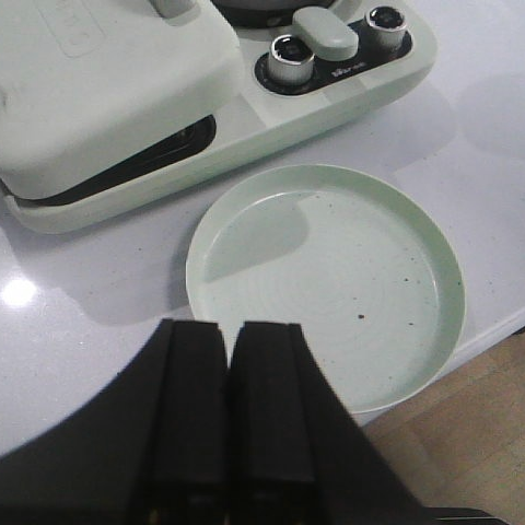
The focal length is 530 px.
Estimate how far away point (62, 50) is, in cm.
32.4
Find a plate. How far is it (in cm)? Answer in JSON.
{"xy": [324, 248], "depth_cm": 38.5}
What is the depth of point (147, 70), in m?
0.311
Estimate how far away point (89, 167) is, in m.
0.314
